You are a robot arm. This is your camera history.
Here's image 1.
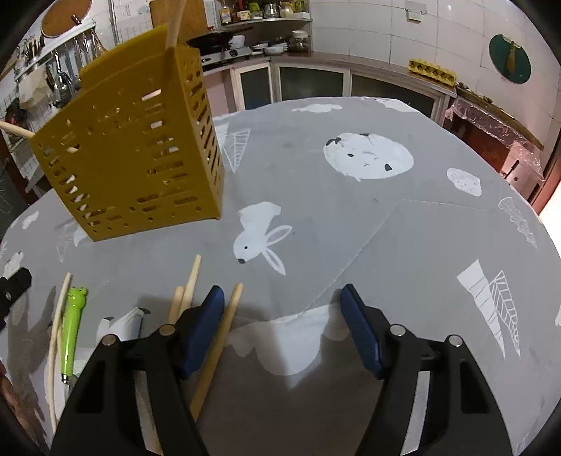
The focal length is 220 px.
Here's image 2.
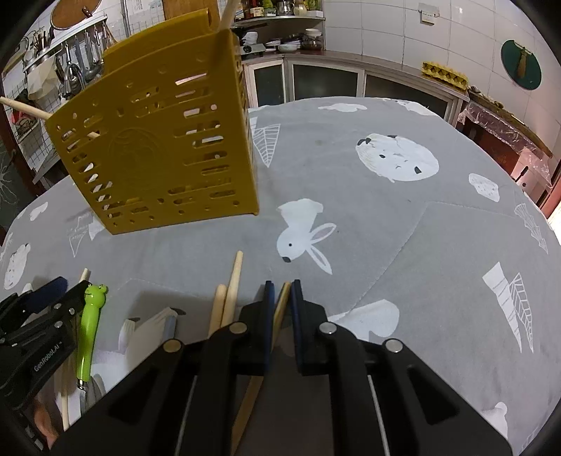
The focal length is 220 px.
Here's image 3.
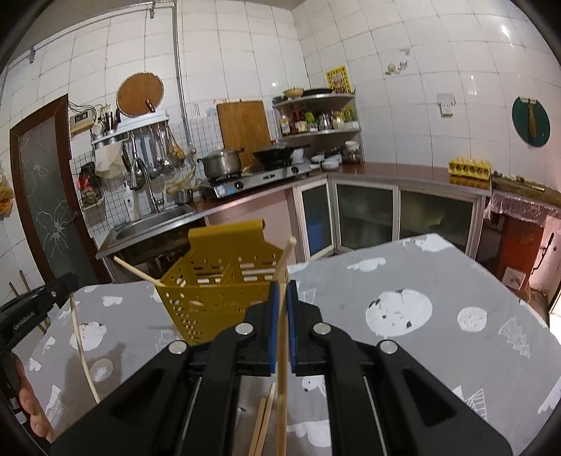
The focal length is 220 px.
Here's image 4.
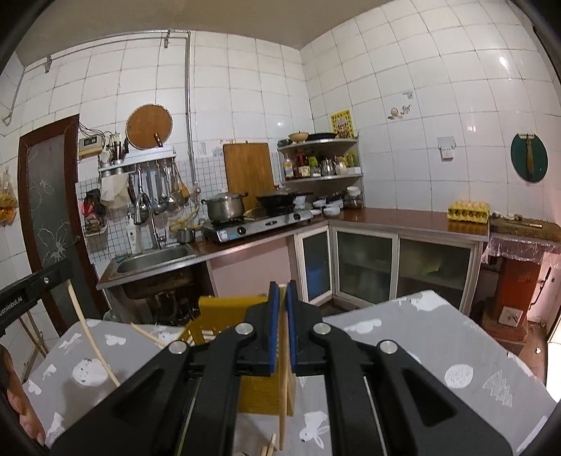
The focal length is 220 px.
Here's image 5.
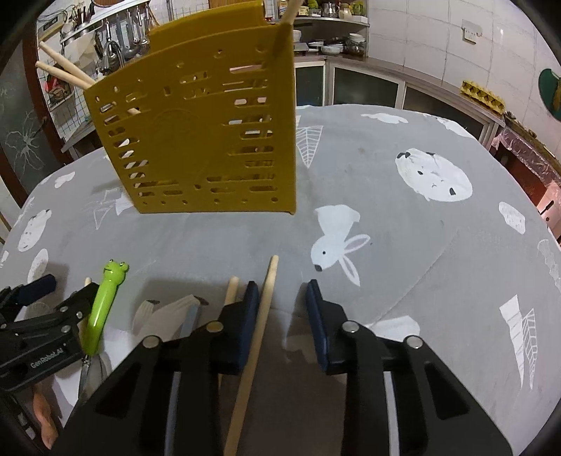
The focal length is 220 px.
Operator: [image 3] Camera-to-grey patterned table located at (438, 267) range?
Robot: It's roughly 0.340 m from the lens.
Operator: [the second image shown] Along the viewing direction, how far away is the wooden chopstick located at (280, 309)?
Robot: About 0.117 m.
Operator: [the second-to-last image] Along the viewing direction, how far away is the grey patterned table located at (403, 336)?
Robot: Somewhere near 0.337 m.
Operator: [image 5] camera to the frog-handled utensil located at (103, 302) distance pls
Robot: Its depth is about 0.112 m.
